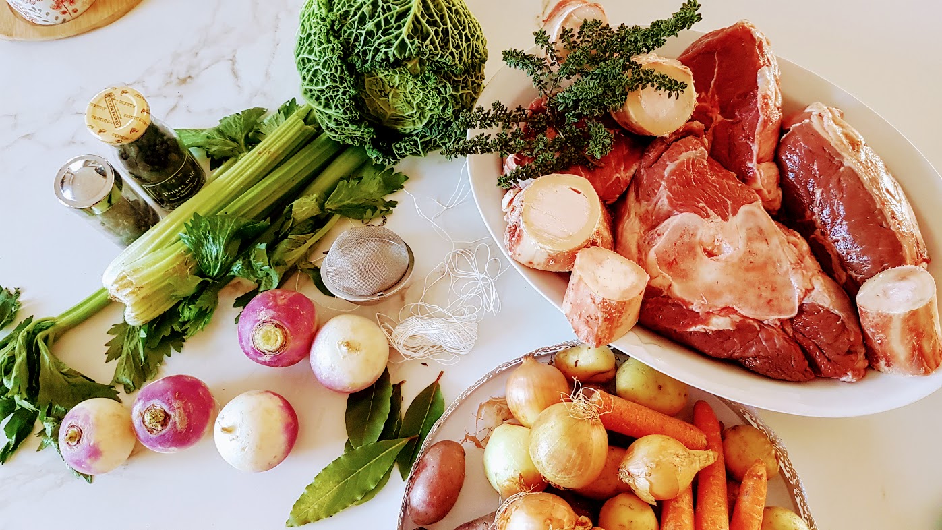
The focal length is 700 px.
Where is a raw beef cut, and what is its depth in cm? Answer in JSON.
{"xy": [732, 269], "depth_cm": 52.1}
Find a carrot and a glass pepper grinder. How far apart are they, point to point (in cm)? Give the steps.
Carrot: at (645, 421), depth: about 52.4 cm
Glass pepper grinder: at (144, 146), depth: about 57.6 cm
Offset across the image: about 45.3 cm
Depth offset = 57.6 - 52.4 = 5.2 cm
Straight-line distance = sqrt(offset across the image^2 + depth offset^2) = sqrt(45.3^2 + 5.2^2) = 45.6 cm
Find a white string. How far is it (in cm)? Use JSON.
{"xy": [459, 296], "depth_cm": 62.5}
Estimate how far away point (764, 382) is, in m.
0.519
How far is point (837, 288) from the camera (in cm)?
52.8
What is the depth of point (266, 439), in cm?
54.6
